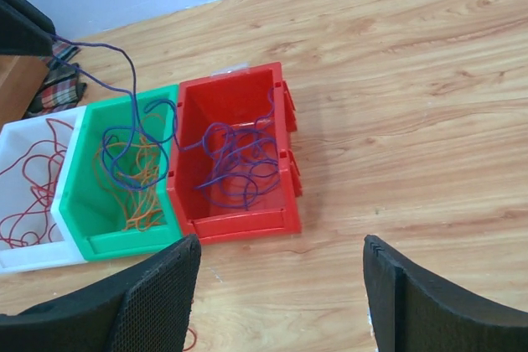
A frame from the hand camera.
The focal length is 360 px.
Measured from the fingertips, the white bin at 7,198 is forty-three centimetres away.
The Euclidean distance from the gripper fingertips to the red bin at 230,97 is thirty-one centimetres.
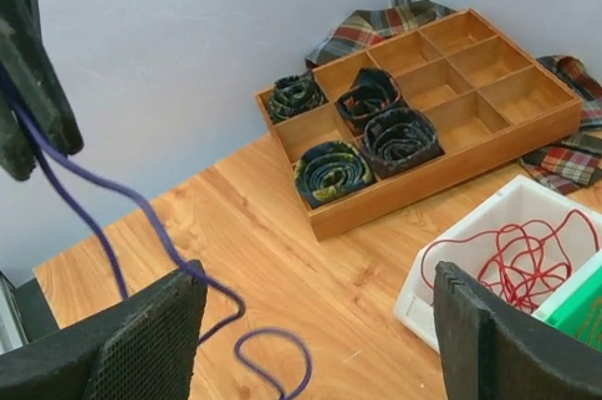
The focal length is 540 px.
Measured from the fingertips, the white bin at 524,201 is forty-one centimetres away.
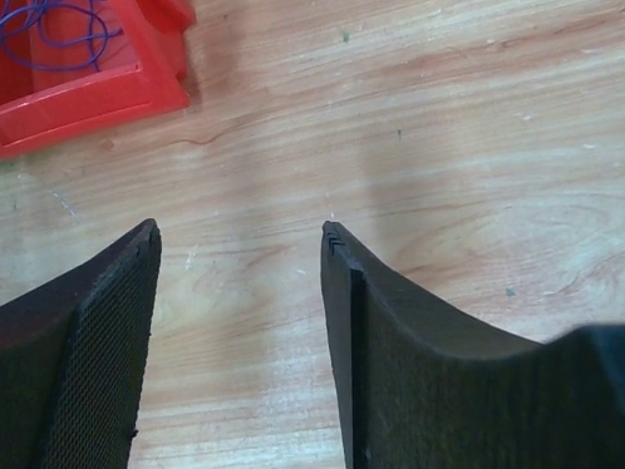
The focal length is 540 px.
Measured from the fingertips, the red bin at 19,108 is seventeen centimetres away.
